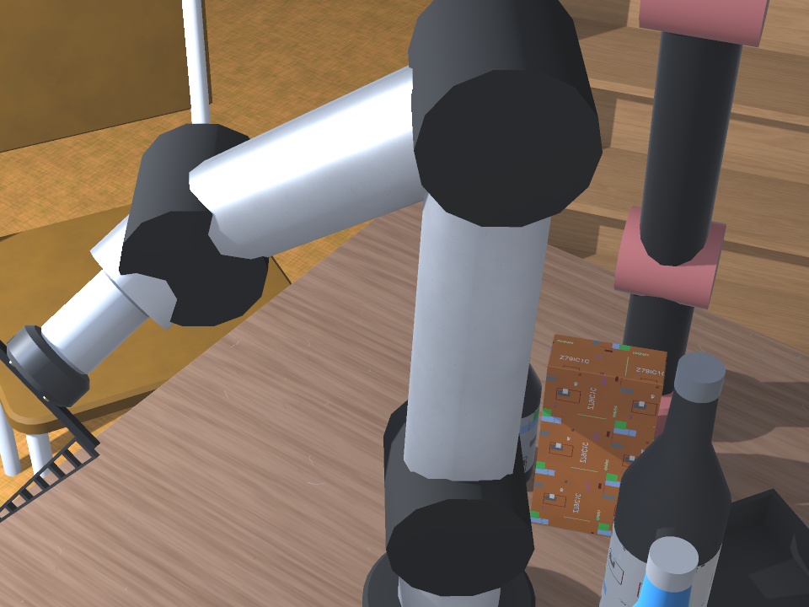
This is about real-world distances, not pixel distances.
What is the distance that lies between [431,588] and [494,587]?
45 mm

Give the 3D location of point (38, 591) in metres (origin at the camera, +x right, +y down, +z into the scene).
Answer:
(-0.293, 0.230, 1.106)

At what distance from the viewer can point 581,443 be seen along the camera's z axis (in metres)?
1.10

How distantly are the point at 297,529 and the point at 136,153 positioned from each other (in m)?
2.07

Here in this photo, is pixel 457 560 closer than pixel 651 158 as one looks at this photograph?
Yes

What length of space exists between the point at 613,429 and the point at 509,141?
1.328 feet

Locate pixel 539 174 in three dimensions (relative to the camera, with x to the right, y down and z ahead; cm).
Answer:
(7.4, -7.1, 75.8)

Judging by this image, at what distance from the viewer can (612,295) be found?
1.42 meters

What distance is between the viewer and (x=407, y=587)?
1.03m

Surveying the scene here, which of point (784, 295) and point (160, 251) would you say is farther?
point (784, 295)

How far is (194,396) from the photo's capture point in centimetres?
128.6

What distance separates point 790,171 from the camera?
7.304 feet

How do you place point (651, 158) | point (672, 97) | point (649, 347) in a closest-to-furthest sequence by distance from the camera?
point (672, 97) < point (651, 158) < point (649, 347)

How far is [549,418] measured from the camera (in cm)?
109.5

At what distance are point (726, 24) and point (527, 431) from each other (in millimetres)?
401

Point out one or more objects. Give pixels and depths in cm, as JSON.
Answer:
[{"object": "box", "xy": [592, 429], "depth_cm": 109.2}]

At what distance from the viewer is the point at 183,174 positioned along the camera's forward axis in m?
0.96

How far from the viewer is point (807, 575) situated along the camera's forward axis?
113.1 centimetres
